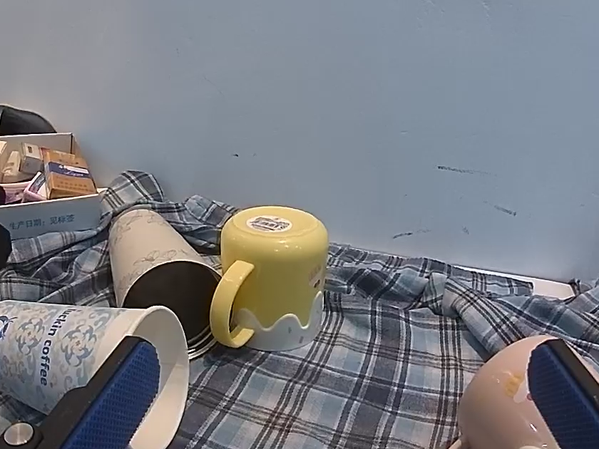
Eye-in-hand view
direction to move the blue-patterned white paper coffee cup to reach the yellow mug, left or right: right
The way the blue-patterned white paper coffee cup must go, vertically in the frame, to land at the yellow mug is up.
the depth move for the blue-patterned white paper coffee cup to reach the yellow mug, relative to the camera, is farther
